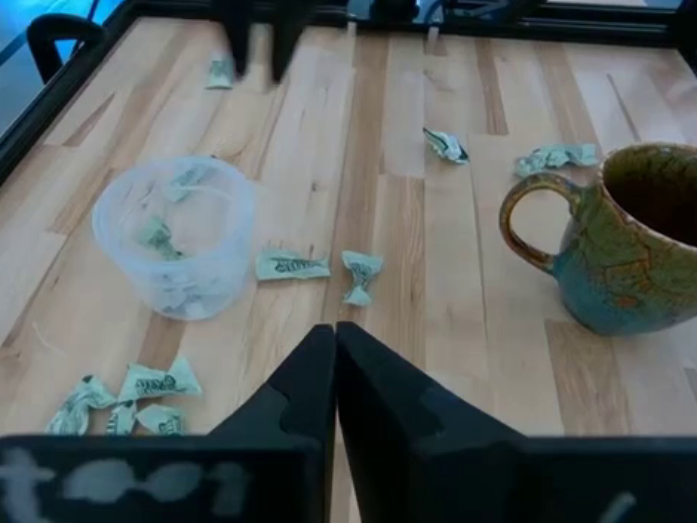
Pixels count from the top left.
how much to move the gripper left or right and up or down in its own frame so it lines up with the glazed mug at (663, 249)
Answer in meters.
0.191 meters to the right, 0.028 meters down
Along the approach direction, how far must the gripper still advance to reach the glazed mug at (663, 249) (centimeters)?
~15.2 centimeters
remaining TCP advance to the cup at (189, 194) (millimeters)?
~268 millimeters
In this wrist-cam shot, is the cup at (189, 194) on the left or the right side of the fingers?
left
